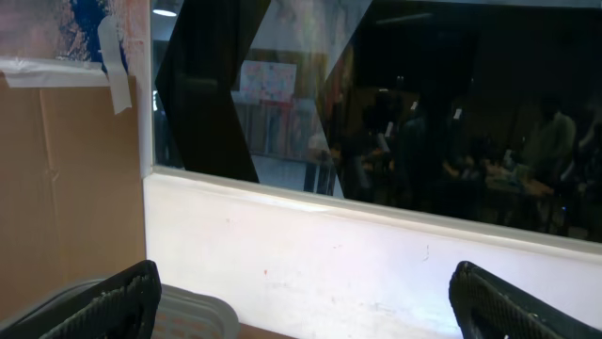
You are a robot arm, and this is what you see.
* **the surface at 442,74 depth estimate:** 600 mm
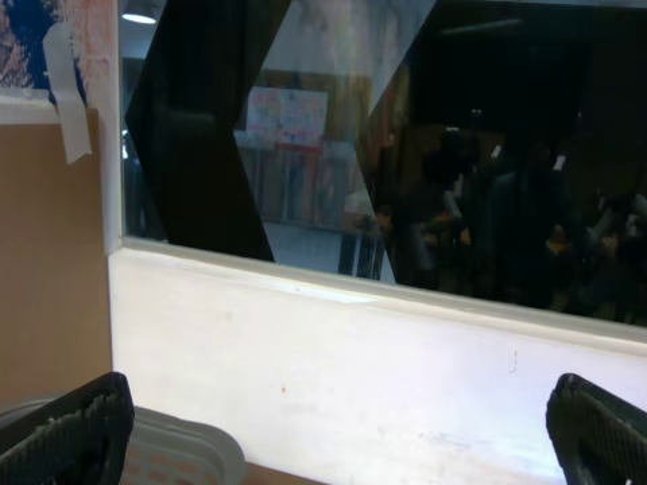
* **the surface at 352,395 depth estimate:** 730 mm
